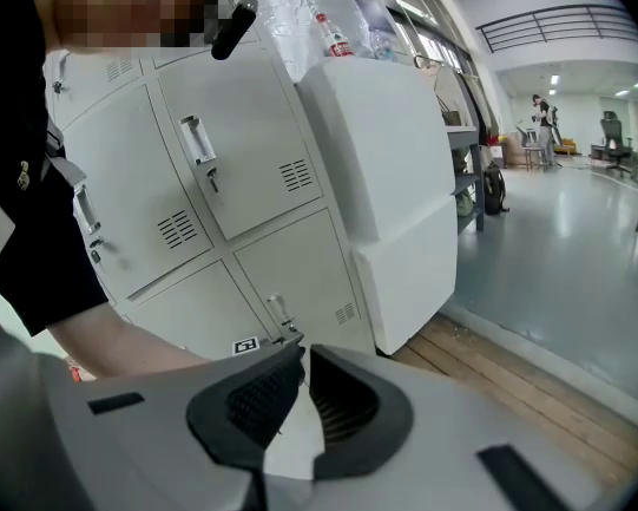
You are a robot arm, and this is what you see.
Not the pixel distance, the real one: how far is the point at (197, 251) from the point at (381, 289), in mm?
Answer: The distance is about 501mm.
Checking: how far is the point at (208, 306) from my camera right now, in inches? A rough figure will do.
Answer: Roughly 14in from the viewpoint.
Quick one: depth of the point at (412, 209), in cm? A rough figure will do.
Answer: It's roughly 52cm from the lens.
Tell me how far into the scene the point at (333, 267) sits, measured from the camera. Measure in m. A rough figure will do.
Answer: 0.51m from the camera.
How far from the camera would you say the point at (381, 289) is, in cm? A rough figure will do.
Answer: It's 52cm away.
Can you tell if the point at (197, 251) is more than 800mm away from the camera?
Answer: No.
